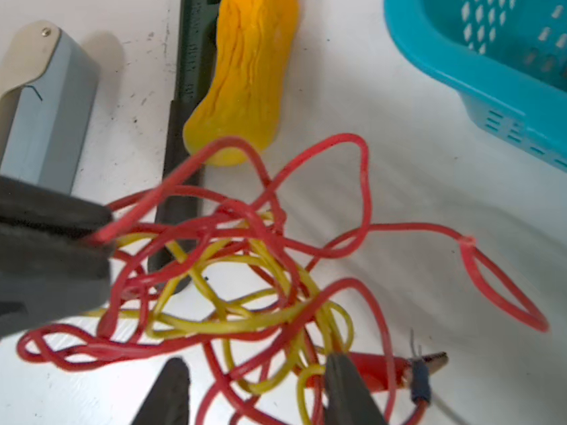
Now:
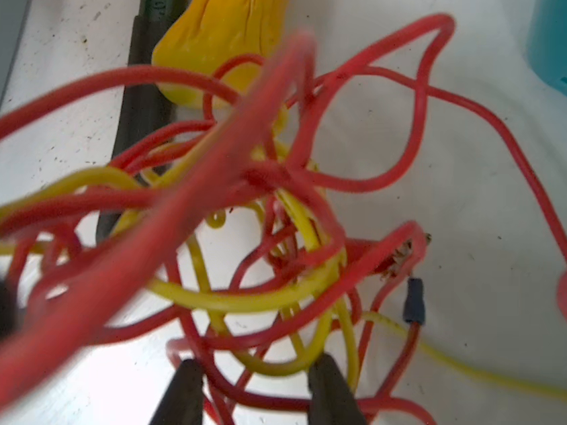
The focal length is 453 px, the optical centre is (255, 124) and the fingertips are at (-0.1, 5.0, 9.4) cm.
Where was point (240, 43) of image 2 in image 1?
[244, 117]
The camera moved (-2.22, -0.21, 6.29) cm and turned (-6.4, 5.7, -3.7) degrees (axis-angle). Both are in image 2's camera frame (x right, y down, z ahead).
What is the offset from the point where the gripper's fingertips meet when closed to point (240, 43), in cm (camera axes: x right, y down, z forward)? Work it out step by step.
In image 1: (244, 117)
Lens distortion: small
Without the rotation = (244, 117) rotated by (6.4, -5.7, 3.7) degrees = (200, 64)
Disparity in x = 200 - 240 = -40 px
Pixels from centre = 200 - 255 = -55 px
Depth = (focal length × move right - pixels from centre × move ahead) / disparity = (453 × (-2.22) - (-55) × 6.29) / (-40) = (-1005.66 - (-345.95)) / (-40) = -659.71 / (-40) = 16.5 cm
Right of the camera ≈ -0.6 cm
Down from the camera ≈ -2.8 cm
From the fingertips = (right, down, depth) - fingertips = (-0.6, -2.8, 16.5) - (-0.1, 5.0, 9.4) = (-0.5, -7.8, 7.1) cm
Would closing now pinch that exact spot? no
